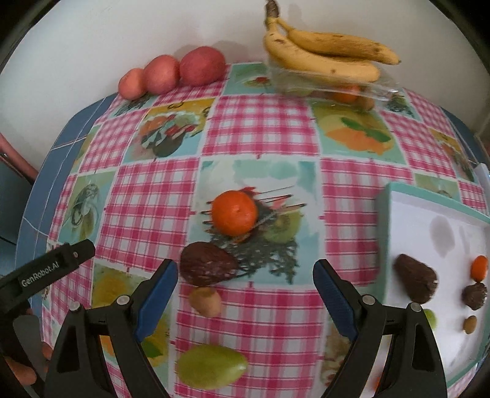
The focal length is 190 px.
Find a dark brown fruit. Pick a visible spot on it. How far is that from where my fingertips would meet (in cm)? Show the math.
Where the fingertips would meet: at (245, 262), depth ≈ 12.9 cm
Dark brown fruit: at (206, 264), depth ≈ 12.8 cm
Ahead = object depth − fingertip depth = 12.8 − 12.9 = -0.1 cm
Right of the fingertips ≈ -2.8 cm
Down from the fingertips ≈ 0.2 cm
Total distance = √(ahead² + right² + down²) = √((-0.1)² + (-2.8)² + 0.2²) = 2.8 cm
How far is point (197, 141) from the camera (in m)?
0.200
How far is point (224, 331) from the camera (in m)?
0.128
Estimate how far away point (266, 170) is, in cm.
17.4
